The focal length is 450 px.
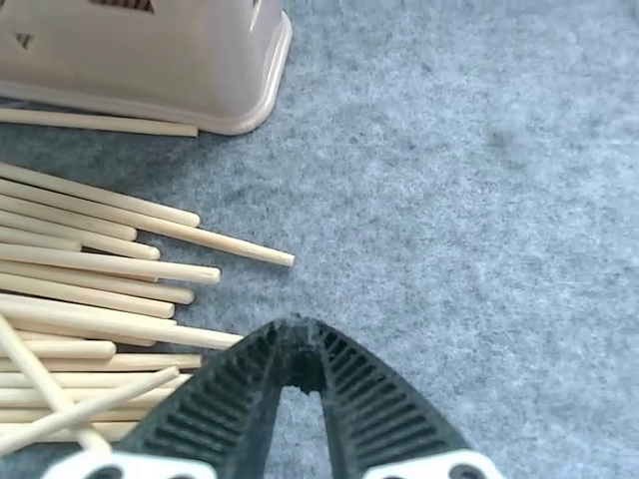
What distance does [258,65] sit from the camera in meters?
0.17

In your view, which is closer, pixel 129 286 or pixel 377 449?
pixel 377 449

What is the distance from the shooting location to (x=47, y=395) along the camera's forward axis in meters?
0.14

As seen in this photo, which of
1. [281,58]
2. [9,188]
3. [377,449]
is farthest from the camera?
[281,58]

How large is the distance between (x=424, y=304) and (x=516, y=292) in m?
0.04

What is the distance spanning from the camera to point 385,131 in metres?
0.19

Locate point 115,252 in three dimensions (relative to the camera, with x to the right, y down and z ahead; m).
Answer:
(-0.079, 0.005, 0.165)

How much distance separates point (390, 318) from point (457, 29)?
14.4 centimetres

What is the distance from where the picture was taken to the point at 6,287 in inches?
6.05

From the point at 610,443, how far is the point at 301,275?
0.392ft

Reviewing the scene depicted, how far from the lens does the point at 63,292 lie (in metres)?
0.15

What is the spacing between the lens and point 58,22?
0.15 meters

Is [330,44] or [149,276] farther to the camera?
[330,44]

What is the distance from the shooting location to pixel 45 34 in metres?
0.15

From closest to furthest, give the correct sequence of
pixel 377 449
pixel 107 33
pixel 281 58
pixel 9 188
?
pixel 377 449
pixel 107 33
pixel 9 188
pixel 281 58

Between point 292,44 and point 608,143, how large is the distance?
14.6 cm

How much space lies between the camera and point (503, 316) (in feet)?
0.54

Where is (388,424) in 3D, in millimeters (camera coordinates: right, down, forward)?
(11, 35, 86)

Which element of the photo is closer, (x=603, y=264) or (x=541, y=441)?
(x=541, y=441)

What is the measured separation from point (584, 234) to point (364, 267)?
0.09 m

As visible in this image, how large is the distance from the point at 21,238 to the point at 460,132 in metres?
0.17

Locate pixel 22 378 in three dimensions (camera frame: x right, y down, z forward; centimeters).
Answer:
(-9.8, 4.4, 14.3)

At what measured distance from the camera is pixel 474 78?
0.20 metres
